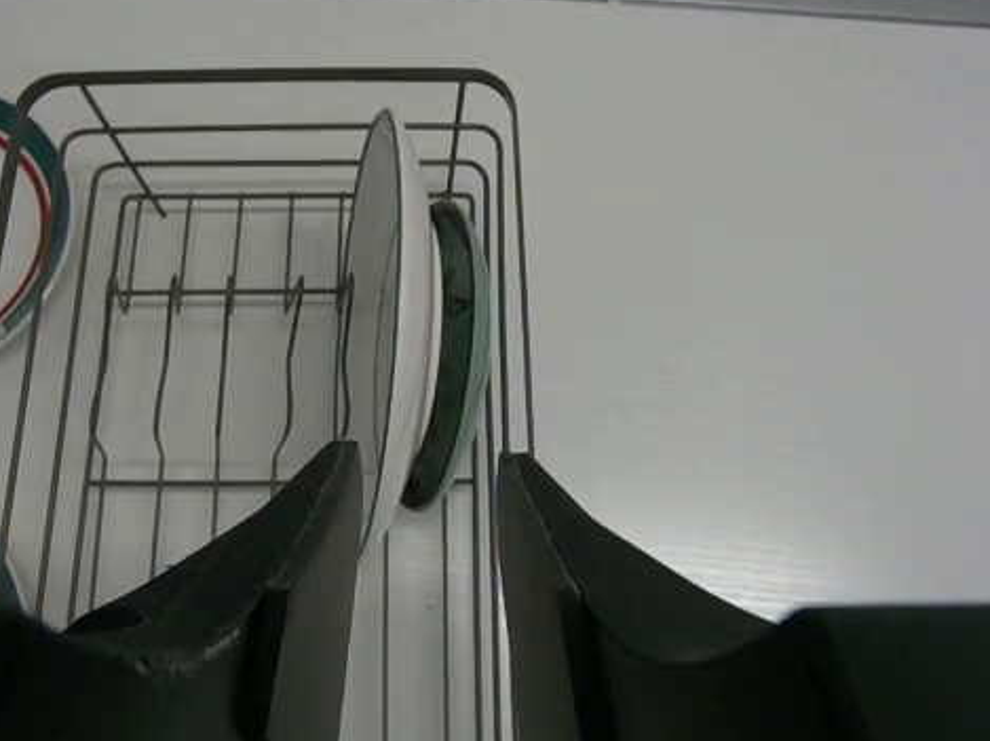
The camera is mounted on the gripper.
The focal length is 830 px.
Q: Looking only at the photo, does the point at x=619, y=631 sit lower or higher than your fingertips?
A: lower
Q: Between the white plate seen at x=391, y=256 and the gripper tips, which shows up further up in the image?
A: the white plate seen at x=391, y=256
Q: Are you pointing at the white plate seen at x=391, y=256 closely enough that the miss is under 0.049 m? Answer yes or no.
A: no
